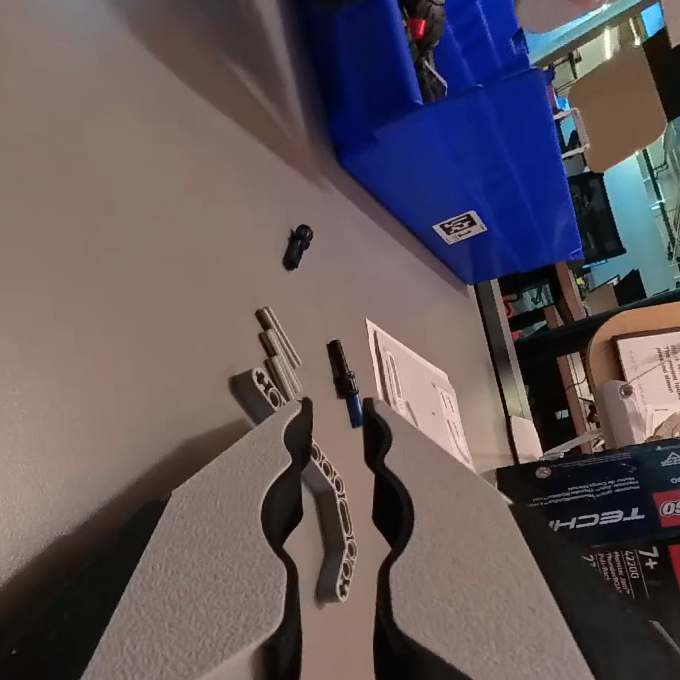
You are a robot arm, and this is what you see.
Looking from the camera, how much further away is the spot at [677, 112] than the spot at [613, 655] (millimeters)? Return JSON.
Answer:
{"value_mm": 1700}
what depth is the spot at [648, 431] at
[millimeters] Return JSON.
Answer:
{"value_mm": 414}
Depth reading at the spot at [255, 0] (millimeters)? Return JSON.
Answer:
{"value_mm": 275}
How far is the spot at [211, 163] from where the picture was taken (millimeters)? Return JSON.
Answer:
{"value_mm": 190}
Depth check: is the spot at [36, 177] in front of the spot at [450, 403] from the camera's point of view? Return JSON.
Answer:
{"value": true}
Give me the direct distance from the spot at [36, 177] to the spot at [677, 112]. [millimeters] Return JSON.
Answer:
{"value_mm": 2069}
